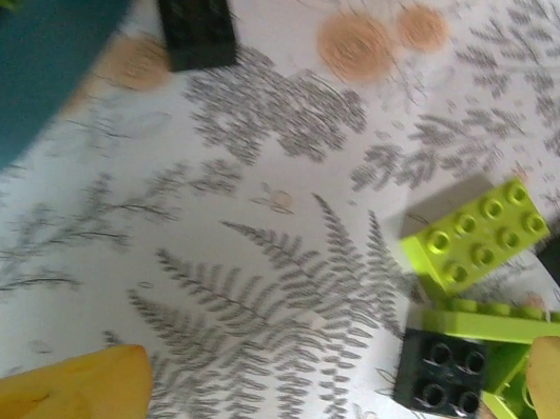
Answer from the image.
Direction check: does moving the lime lego @ (478, 235) to the lone black lego @ (197, 26) mean going left or right in the image?
Options: left | right

left

With respect to the picture, does the lone black lego @ (197, 26) head down or up to reach the lime lego @ (478, 235)?
Options: down | up

down

Is the lime lego @ (478, 235) under 2.9 inches across?
Options: No | Yes

Yes

